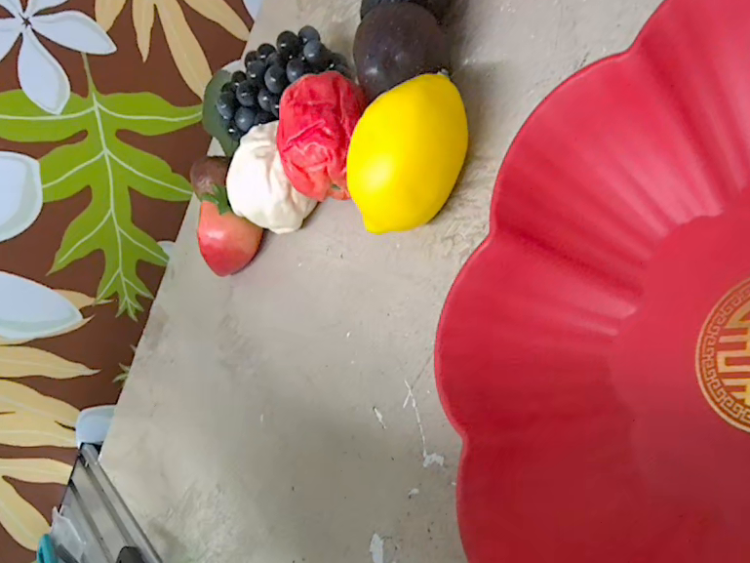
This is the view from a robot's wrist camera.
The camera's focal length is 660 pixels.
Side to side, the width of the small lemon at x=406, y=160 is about 66 mm.
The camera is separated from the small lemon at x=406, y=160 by 361 mm.
